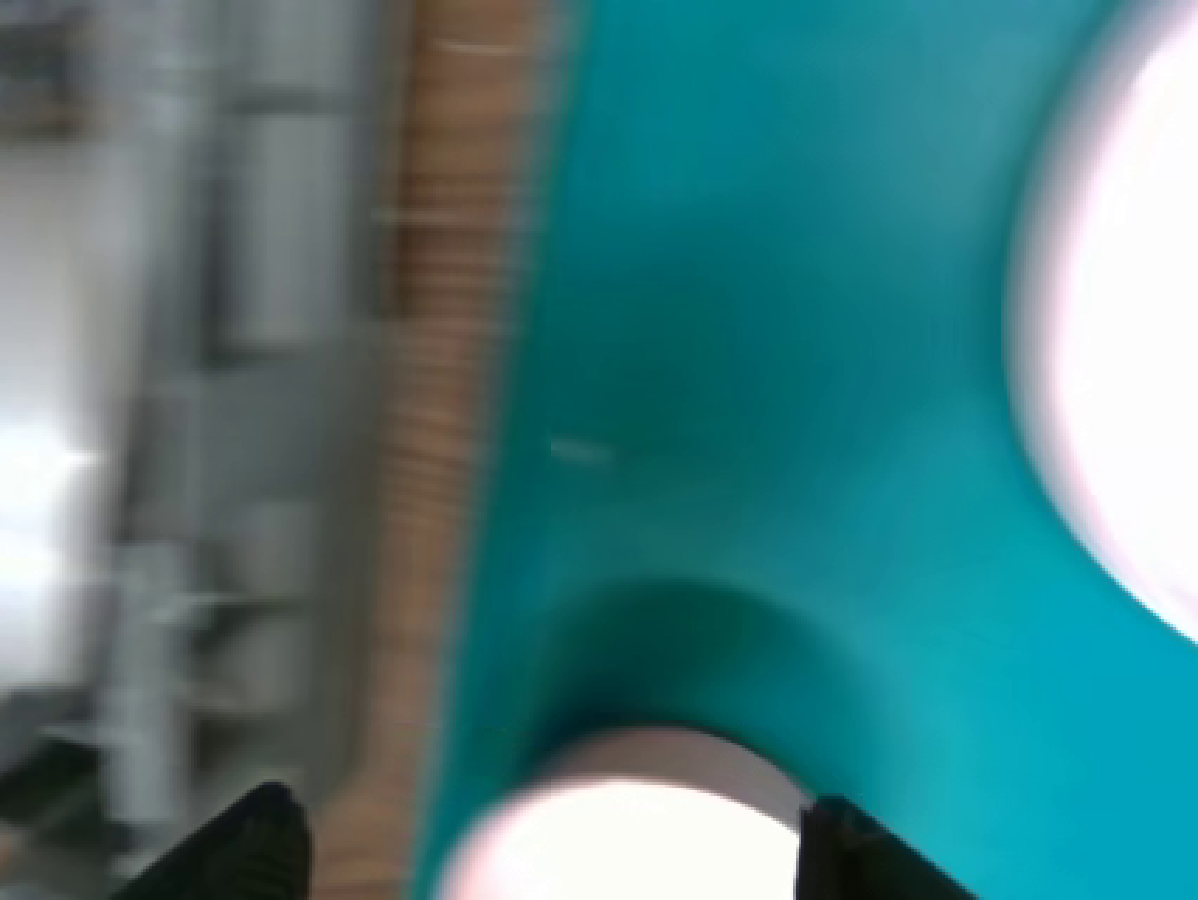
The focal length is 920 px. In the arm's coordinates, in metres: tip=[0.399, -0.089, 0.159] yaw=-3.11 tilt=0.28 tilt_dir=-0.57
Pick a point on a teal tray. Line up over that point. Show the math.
Teal tray: at (786, 572)
Spot straight below the gripper: (688, 463)
Offset right in the image ≈ 0.027 m
Offset up in the image ≈ -0.028 m
Image right, in the arm's axes = (cos(yaw), sin(yaw)) = (cos(-3.11), sin(-3.11)) = (-1.000, -0.032)
Image up, in the arm's axes = (-sin(yaw), cos(yaw)) = (0.032, -1.000)
Move = offset right × image right + offset up × image up = 0.027 × (-1.000, -0.032) + (-0.028) × (0.032, -1.000) = (-0.028, 0.027) m
New position = tip + move = (0.399, -0.089) + (-0.028, 0.027) = (0.371, -0.062) m
Distance to move = √((-0.028)² + 0.027²) = 0.039 m
Already lined up (within 0.02 m)? 0.039 ≥ 0.02, so no
